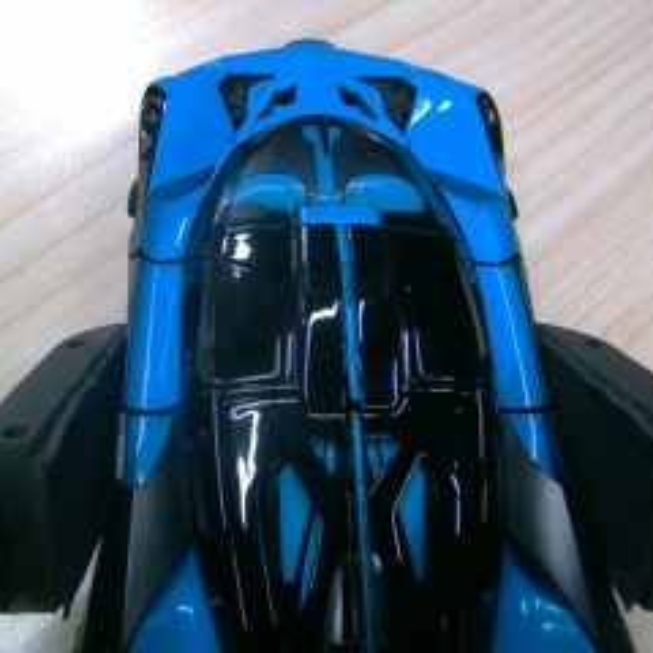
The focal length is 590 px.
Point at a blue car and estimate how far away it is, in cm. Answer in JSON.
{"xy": [338, 521], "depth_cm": 6.8}
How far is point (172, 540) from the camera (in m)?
0.068
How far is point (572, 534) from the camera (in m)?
0.069
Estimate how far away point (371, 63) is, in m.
0.103
